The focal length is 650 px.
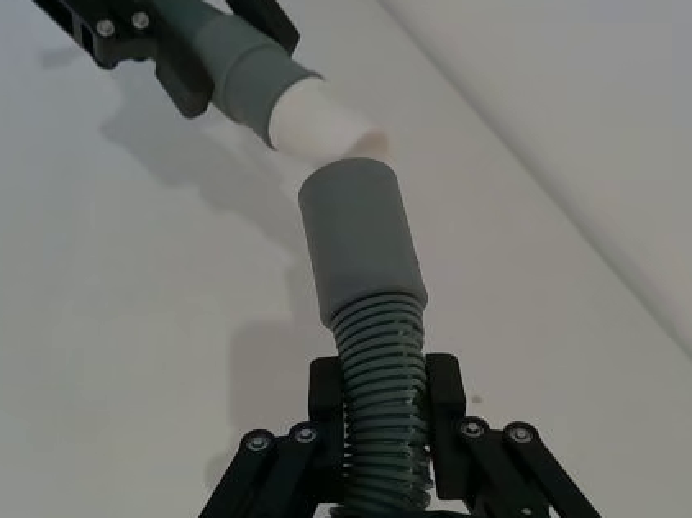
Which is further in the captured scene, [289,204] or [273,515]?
[289,204]

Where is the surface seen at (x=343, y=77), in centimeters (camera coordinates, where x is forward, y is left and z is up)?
(43.0, 0.1, 11.7)

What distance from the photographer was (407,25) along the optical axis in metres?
0.492

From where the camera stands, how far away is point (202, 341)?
0.951 feet

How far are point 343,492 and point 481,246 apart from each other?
0.798 feet

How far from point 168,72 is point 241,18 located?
27 millimetres

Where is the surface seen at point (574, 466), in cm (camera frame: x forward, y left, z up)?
(29.3, -10.8, -9.8)

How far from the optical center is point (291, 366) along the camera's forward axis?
293mm

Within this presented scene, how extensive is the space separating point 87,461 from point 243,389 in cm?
6.8

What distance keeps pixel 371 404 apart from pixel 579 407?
0.661ft

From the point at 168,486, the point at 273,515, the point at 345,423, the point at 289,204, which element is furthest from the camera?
the point at 289,204

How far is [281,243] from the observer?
335mm

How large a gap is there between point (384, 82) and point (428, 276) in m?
0.157

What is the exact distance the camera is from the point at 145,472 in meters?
0.249

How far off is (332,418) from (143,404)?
0.468 feet

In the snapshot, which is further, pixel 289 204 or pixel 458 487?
pixel 289 204

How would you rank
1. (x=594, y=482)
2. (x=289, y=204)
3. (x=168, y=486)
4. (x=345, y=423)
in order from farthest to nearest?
(x=289, y=204) → (x=594, y=482) → (x=168, y=486) → (x=345, y=423)

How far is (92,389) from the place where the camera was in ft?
0.872

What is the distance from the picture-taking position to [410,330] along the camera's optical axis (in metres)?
0.158

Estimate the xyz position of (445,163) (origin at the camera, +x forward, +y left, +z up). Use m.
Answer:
(0.404, -0.062, 0.059)

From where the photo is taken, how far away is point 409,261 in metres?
0.164

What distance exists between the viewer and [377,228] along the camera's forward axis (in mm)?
165

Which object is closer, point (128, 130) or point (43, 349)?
point (43, 349)
